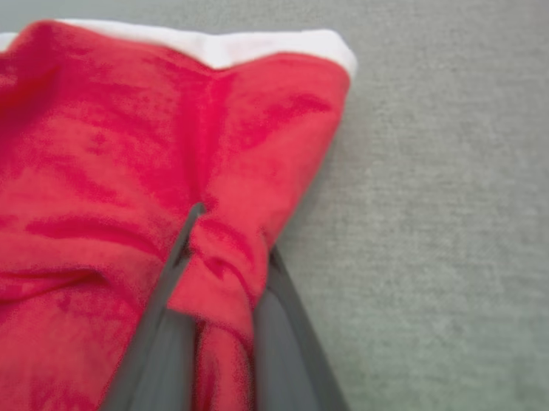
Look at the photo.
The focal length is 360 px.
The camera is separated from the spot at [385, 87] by 136 mm.
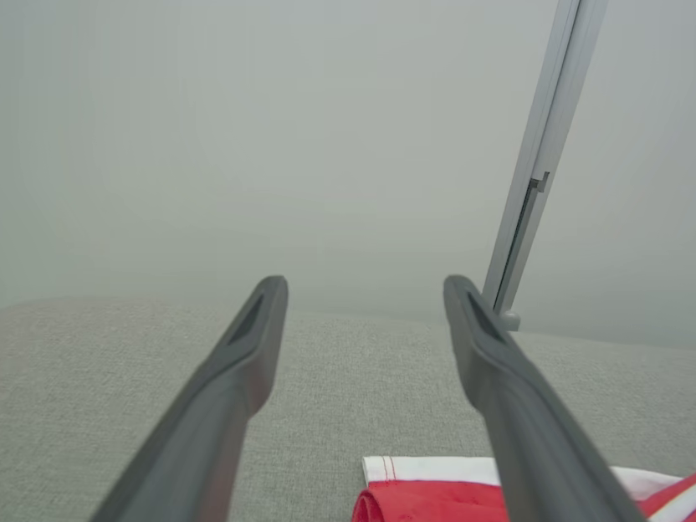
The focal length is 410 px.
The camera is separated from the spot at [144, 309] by 440 mm.
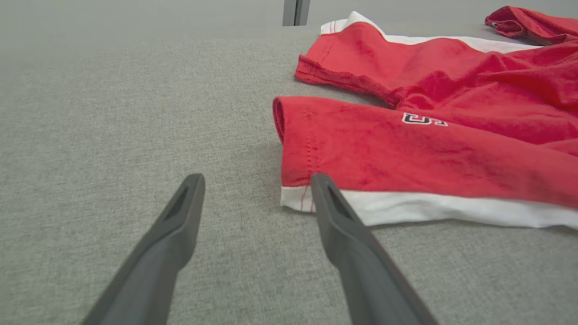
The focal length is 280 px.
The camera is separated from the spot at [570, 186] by 161 mm.
